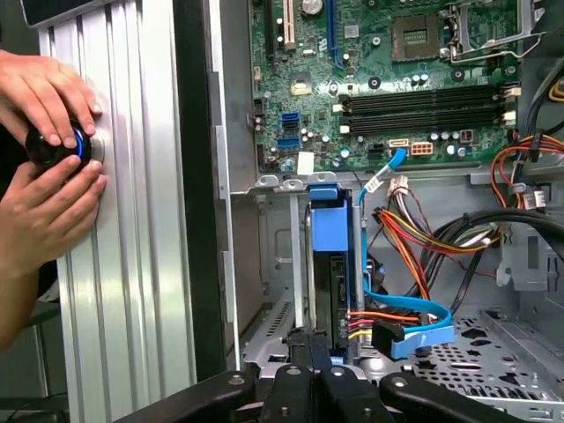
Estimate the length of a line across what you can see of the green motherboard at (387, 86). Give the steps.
Physical size ≈ 24.1 cm
Edges: (254, 86), (513, 86)
Apparent size = 513 - 254 = 259 px
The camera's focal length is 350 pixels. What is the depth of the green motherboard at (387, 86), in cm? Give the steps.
Depth = focal length · physical size / apparent size = 350 · 24.1 / 259 = 32.6 cm
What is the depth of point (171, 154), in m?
0.406
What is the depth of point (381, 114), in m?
0.337
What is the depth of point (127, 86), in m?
0.411
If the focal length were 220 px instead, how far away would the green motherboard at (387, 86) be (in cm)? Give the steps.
Depth = focal length · physical size / apparent size = 220 · 24.1 / 259 = 20.5 cm
